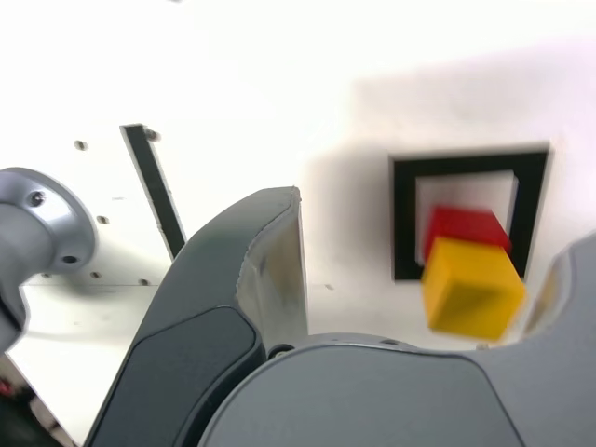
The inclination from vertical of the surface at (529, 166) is 90 deg.
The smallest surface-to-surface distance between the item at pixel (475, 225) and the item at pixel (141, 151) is 0.192 m.
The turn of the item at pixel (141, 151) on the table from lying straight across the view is 80 deg.
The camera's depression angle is 58 deg.
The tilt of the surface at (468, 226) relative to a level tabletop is 89 deg.
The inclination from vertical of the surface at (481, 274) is 1 deg.
